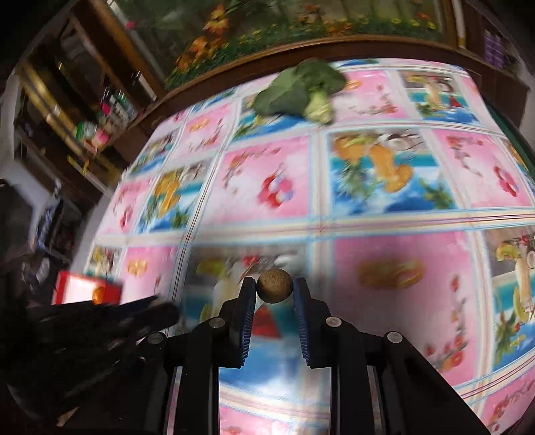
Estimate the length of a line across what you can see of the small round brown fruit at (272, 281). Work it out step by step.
Real span ~ 2.2 cm
Edges: (267, 270), (282, 301)
Span in pixels = sqrt((282 - 267)**2 + (301 - 270)**2) = 34 px
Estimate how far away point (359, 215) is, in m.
0.165
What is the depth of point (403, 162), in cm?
17.6
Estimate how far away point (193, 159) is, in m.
0.311
